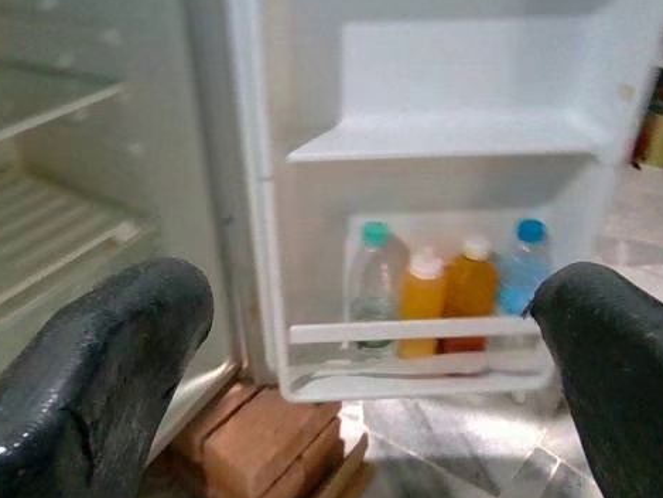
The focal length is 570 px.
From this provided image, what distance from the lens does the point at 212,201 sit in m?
0.626

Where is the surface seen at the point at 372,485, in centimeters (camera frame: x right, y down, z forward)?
(6.6, 38.0, 91.4)

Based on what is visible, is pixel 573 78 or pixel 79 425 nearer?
pixel 79 425

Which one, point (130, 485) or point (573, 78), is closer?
point (130, 485)

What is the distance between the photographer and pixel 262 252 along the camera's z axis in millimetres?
600

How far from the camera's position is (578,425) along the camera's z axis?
92 millimetres

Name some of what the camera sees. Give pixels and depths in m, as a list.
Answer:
- bottles [454,289]: 0.661 m

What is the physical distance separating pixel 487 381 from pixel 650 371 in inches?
26.05

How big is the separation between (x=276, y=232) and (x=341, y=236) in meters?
0.114

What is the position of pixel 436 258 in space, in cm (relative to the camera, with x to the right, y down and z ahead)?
(12.0, 1.1, 66.2)

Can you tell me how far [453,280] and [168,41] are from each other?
390 mm

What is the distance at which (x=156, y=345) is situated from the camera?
0.267ft

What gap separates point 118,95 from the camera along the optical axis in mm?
580

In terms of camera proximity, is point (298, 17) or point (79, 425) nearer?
point (79, 425)

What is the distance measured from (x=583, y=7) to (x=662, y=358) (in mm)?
546

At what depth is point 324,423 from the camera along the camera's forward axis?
2.765 feet

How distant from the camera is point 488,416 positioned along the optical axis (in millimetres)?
1018

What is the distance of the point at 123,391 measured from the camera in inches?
2.80
